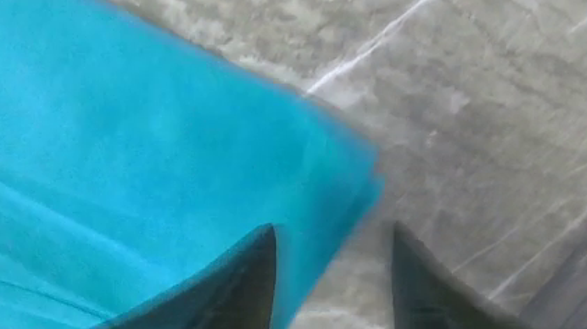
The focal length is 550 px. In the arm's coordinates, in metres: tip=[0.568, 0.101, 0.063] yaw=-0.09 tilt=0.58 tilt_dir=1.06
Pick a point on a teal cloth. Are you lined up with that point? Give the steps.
Teal cloth: pixel (84, 158)
Spot straight below the gripper: (305, 183)
Gap right in the picture ≈ -0.069 m
Gap up in the picture ≈ 0.015 m
Picture right, in the arm's axes = (cos(yaw), sin(yaw)) = (cos(-0.09), sin(-0.09)) = (0.996, -0.090)
Picture up, in the arm's axes = (-sin(yaw), cos(yaw)) = (0.090, 0.996)
Move = gap right × picture right + gap up × picture up = -0.069 × (0.996, -0.090) + 0.015 × (0.090, 0.996) = (-0.067, 0.021) m
Target = tip + move = (0.568, 0.101) + (-0.067, 0.021) = (0.501, 0.122) m
Length of the move = √((-0.067)² + 0.021²) = 0.070 m
Lined up (within 0.02 m)? 0.070 ≥ 0.02, so no
